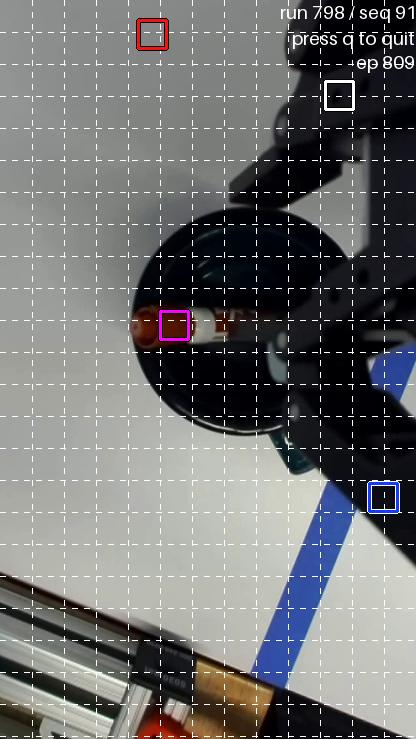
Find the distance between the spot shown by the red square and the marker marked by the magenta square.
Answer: 22.7 centimetres
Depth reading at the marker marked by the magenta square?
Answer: 18.9 centimetres
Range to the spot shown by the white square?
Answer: 9.3 centimetres
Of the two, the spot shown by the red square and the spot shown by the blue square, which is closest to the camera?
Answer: the spot shown by the blue square
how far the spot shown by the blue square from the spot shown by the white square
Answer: 7.8 centimetres
